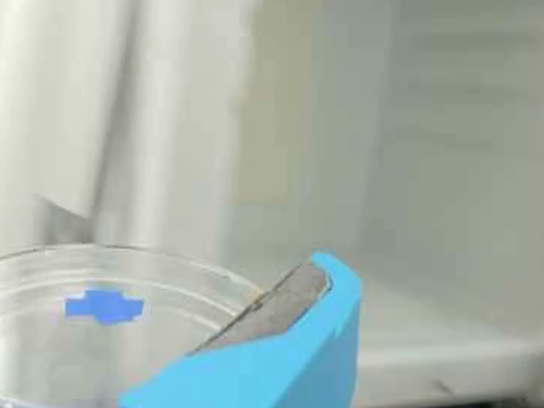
**Question:** What distance separates the spot at pixel x=9, y=188 from the camera? Tell me briefly.
**Answer:** About 35.1 cm.

**Question:** Based on this photo, what's the distance between the spot at pixel x=287, y=15 and the spot at pixel x=231, y=41? Answer in a sentence.
**Answer:** They're about 29.1 cm apart.

**Question:** Need depth of the spot at pixel x=337, y=29 from the camera. Tell me briefly.
**Answer:** 63.8 cm from the camera.

**Question:** How far back from the lens is the spot at pixel x=231, y=41? Tell me briefly.
**Answer:** Roughly 34.2 cm.

**Question:** what is distance of the spot at pixel x=287, y=15 to the camera
Tell me briefly.
**Answer:** Approximately 61.6 cm.

**Question:** Distance between the spot at pixel x=201, y=114 and the spot at pixel x=401, y=221 please
Answer in a sentence.
**Answer:** It's about 34.8 cm.

**Question:** the depth at the spot at pixel x=201, y=114? Tell me briefly.
**Answer:** 34.0 cm from the camera.

**Question:** I'd like the distance from the camera to the spot at pixel x=401, y=221. Tell me briefly.
**Answer:** Looks like 64.1 cm.

